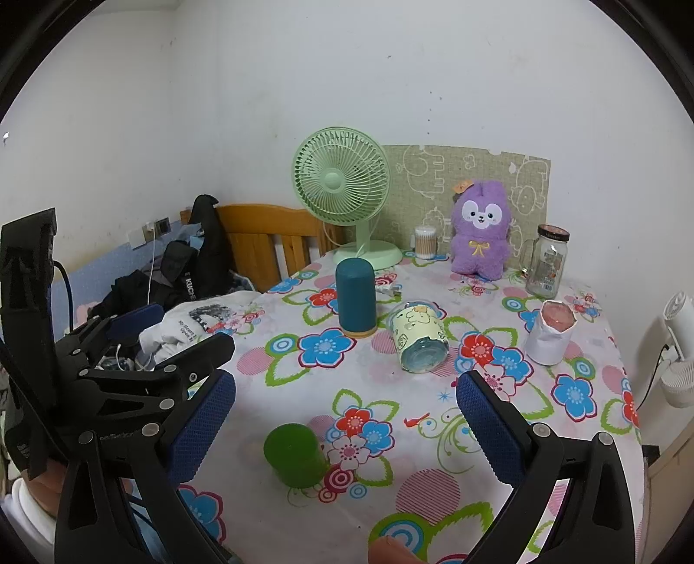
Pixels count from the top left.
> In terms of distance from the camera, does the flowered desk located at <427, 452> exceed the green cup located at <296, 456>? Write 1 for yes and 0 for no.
1
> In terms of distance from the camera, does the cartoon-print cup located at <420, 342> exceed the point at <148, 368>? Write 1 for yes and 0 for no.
0
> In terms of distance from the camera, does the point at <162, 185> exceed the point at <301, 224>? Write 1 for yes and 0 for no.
1
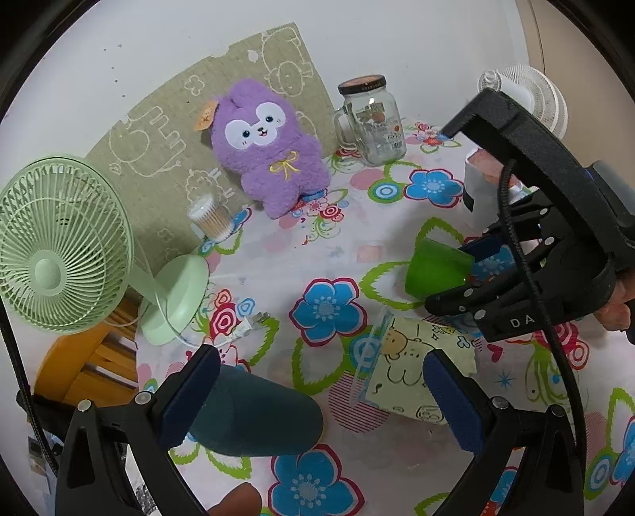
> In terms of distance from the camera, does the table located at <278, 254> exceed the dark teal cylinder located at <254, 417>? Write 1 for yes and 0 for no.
1
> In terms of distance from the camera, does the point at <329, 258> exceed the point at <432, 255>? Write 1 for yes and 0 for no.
1
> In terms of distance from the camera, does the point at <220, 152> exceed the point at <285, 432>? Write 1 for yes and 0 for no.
1
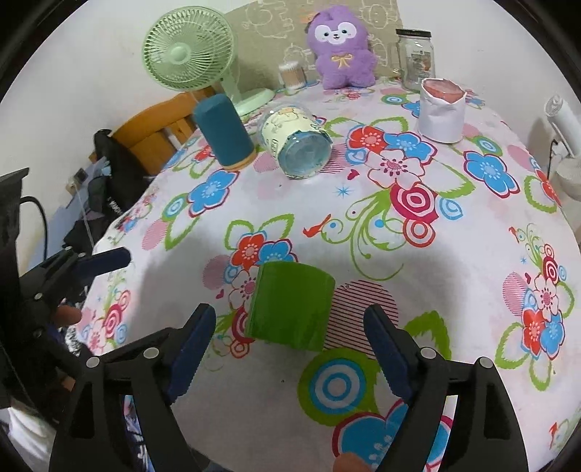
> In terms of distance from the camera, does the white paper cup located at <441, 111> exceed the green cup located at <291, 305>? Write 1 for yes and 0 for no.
1
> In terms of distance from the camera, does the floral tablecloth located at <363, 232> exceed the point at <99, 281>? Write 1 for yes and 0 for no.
0
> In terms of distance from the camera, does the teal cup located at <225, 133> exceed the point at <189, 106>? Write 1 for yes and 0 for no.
0
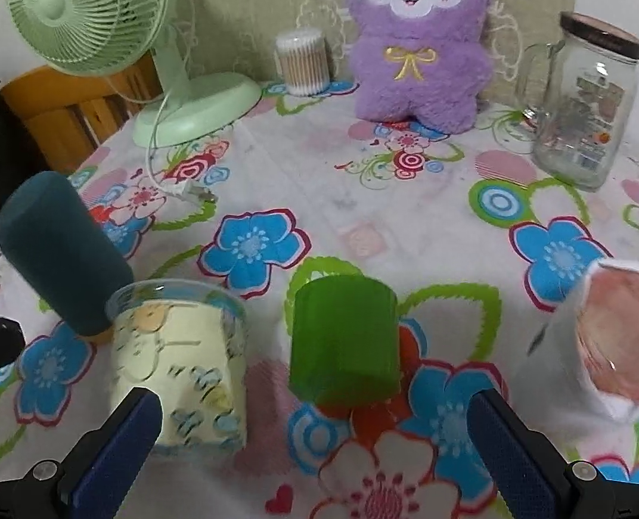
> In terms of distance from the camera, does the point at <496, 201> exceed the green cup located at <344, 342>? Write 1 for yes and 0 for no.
1
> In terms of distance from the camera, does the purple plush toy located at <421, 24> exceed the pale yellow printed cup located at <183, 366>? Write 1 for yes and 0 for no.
1
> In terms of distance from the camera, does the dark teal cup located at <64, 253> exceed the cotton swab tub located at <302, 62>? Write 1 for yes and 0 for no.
0
